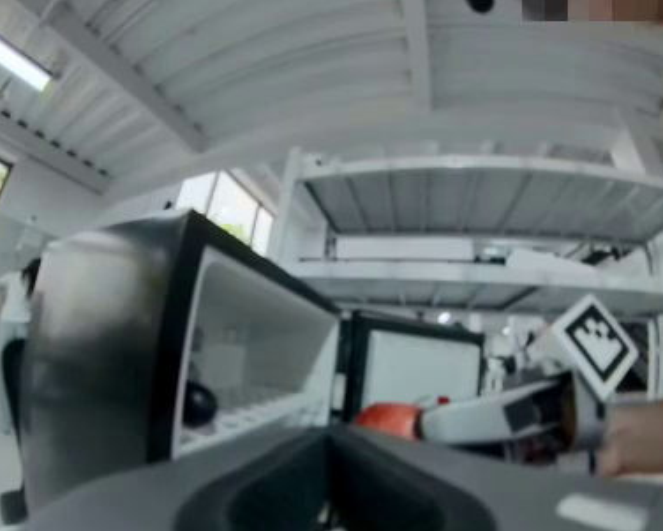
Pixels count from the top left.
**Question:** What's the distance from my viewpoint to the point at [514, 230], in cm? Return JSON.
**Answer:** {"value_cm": 128.0}

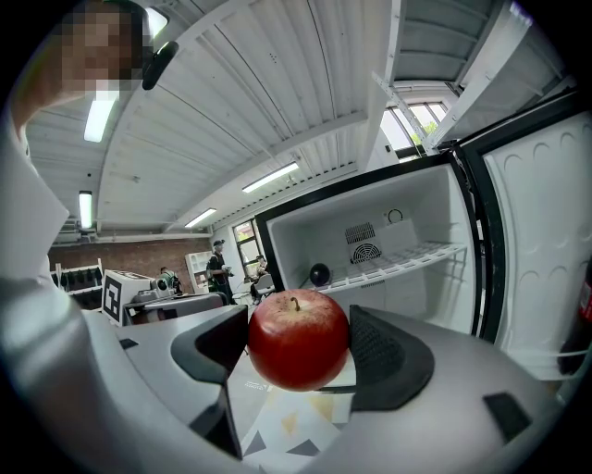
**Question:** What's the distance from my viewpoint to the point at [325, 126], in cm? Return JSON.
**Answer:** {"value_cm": 186.2}

